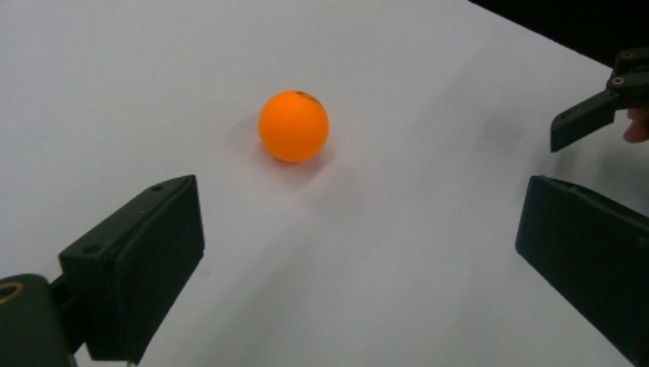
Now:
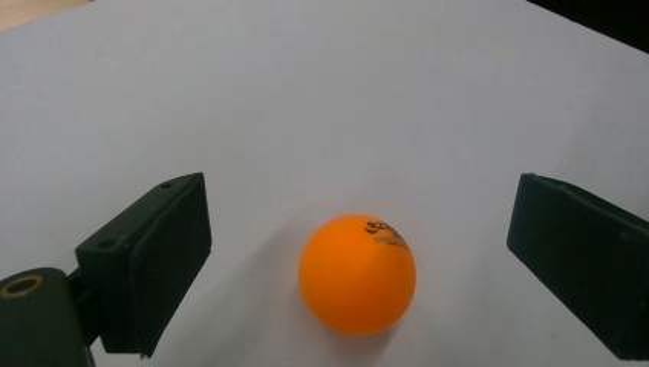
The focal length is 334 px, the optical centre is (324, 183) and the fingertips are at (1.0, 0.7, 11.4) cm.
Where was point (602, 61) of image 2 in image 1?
[486, 29]
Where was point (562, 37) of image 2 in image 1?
[460, 11]
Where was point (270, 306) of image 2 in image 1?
[241, 156]
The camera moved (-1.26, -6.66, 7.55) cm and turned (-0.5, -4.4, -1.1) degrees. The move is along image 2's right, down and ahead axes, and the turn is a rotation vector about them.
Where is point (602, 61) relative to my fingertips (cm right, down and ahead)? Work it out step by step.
In image 1: (486, 29)
Lens distortion: small
With the camera's turn undone = (486, 29) rotated by (0.5, 4.4, 1.1) degrees = (523, 22)
Disparity in x = 523 − 602 = -79 px
Pixels from centre = 523 − 324 = 199 px
Depth = (focal length × move right − pixels from centre × move ahead) / disparity = (334 × (-1.26) − 199 × 7.55) / (-79) = (-420.84 − 1502.45) / (-79) = -1923.29 / (-79) = 24.3 cm
Right of the camera ≈ 20.5 cm
Down from the camera ≈ -9.0 cm
Offset = (right, down, depth) − fingertips = (20.5, -9.0, 24.3) − (1.0, 0.7, 11.4) = (19.5, -9.7, 12.9) cm
If I closed now, would that point be between the fingertips? no
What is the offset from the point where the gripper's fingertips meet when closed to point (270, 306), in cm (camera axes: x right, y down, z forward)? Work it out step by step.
In image 1: (241, 156)
Lens distortion: small
With the camera's turn undone = (241, 156) rotated by (0.5, 4.4, 1.1) degrees = (268, 152)
Disparity in y = 152 − 306 = -154 px
Pixels from centre = 152 − 183 = -31 px
Depth = (focal length × move down − pixels from centre × move ahead) / disparity = (334 × (-6.66) − (-31) × 7.55) / (-154) = (-2224.44 − (-234.05)) / (-154) = -1990.39 / (-154) = 12.9 cm
Right of the camera = (x − centre x) × depth / focal length = (270 − 324) × 12.9 / 334 = -2.1 cm
Down from the camera = (y − centre y) × depth / focal length = (306 − 183) × 12.9 / 334 = 4.8 cm
Offset = (right, down, depth) − fingertips = (-2.1, 4.8, 12.9) − (1.0, 0.7, 11.4) = (-3.1, 4.1, 1.5) cm
If I closed now, would that point be between the fingertips? no
